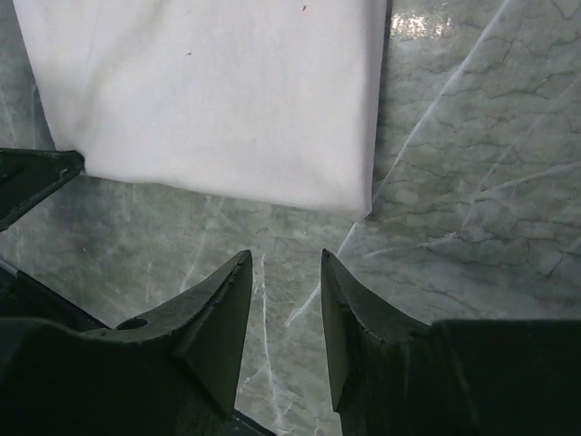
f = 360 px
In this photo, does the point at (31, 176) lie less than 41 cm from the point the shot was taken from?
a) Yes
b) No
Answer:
a) Yes
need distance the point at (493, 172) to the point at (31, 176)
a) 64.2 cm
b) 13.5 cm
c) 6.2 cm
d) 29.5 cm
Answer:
d) 29.5 cm
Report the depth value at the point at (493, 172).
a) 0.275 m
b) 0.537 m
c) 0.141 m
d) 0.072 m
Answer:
c) 0.141 m
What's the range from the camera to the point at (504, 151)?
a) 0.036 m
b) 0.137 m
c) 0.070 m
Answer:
b) 0.137 m
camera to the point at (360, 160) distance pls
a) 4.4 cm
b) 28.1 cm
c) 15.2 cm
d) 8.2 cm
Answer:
c) 15.2 cm
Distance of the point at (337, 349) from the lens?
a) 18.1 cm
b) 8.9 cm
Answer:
b) 8.9 cm
